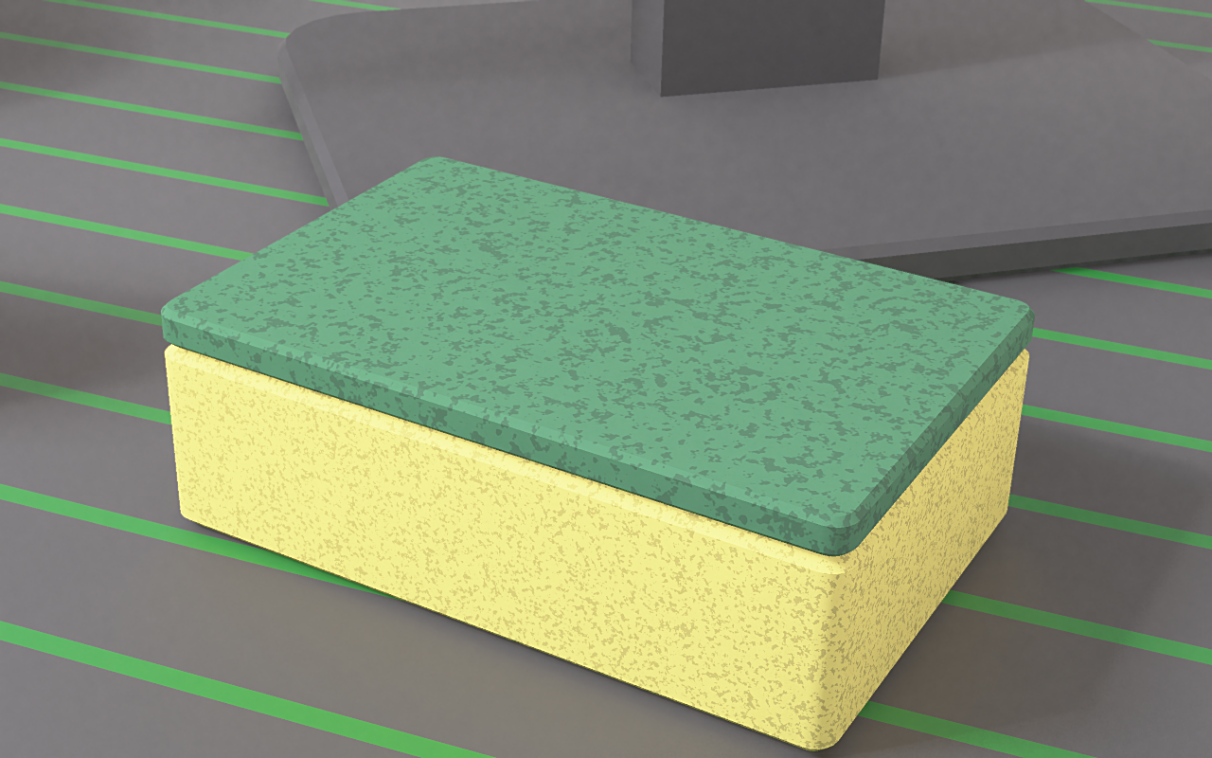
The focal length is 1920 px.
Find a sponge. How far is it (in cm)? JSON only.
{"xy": [607, 434], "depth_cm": 25.7}
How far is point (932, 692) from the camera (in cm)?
27.2
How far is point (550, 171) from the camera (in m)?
0.410
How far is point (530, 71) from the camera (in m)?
0.464
